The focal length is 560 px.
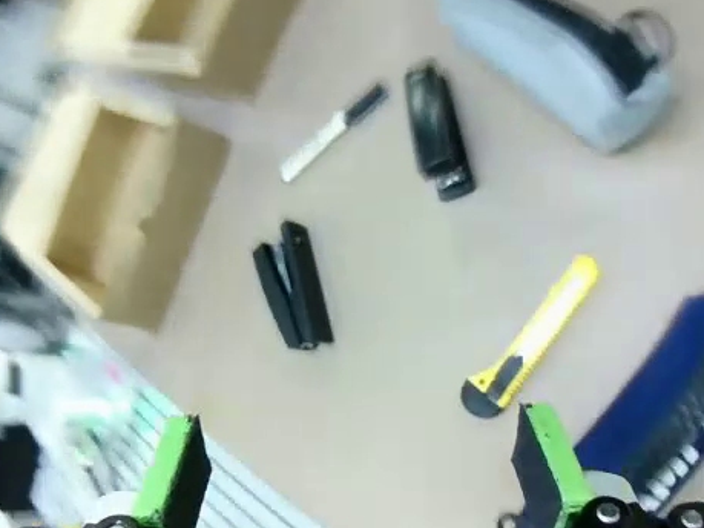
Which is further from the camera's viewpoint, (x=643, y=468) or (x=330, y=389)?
(x=330, y=389)

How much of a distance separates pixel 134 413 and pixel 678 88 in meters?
0.859

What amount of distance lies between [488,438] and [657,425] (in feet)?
0.452

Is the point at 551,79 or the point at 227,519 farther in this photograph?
the point at 227,519

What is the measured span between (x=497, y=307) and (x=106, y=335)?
1.724 feet

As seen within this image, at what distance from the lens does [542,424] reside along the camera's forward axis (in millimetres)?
124

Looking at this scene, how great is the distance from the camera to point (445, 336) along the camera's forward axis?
448 mm

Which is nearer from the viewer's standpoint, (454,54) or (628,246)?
(628,246)

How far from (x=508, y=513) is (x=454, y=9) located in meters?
0.404

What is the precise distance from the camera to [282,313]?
507mm

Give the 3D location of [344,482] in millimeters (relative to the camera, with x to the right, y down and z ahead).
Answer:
(-6, 193, 469)

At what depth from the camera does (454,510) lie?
16.14 inches

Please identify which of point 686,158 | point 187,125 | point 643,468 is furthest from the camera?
point 187,125

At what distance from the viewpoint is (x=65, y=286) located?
2.051 feet

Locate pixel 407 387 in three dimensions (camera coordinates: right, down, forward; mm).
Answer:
(46, 102, 456)

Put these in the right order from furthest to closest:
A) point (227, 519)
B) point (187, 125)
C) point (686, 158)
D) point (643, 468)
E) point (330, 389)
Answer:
point (227, 519) → point (187, 125) → point (330, 389) → point (686, 158) → point (643, 468)

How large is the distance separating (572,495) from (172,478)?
0.083m

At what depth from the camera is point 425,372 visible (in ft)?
1.481

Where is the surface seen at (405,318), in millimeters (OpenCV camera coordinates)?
(46, 46, 471)

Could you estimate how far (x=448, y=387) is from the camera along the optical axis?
0.437 meters

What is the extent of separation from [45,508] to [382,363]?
0.897m

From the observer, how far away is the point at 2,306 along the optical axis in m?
2.182

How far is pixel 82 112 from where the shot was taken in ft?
2.258
